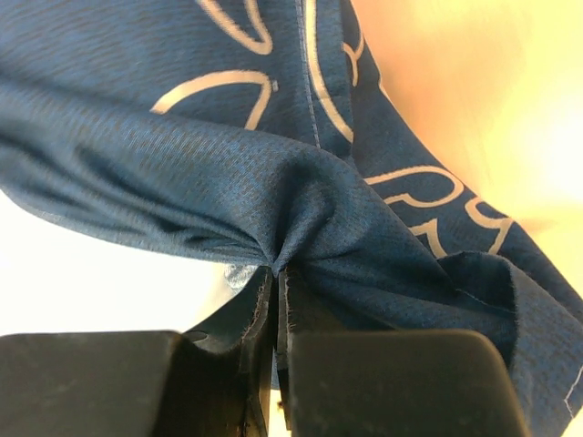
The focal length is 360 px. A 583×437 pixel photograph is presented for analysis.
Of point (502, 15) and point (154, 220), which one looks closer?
point (154, 220)

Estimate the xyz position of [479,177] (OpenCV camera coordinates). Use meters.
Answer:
(0.133, -0.031, 0.255)

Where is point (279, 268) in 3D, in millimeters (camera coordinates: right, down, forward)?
(-5, 17, 128)

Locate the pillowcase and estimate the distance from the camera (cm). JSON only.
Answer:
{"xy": [273, 191], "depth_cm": 12.2}

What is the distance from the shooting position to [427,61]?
0.896 feet

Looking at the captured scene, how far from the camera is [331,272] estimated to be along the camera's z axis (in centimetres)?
13.2

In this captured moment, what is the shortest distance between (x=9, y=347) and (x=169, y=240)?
0.367 feet

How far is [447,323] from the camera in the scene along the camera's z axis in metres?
0.12

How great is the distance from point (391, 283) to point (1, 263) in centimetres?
25.1

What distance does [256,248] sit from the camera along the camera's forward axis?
0.452ft

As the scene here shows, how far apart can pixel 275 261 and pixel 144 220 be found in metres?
0.06

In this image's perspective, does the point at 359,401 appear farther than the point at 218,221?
No

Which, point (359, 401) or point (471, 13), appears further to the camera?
point (471, 13)

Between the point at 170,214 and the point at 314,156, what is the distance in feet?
0.19

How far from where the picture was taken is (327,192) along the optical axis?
0.13 meters

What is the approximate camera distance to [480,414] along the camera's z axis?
29mm

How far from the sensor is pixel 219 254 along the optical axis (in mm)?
143

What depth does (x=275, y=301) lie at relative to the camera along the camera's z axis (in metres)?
0.10
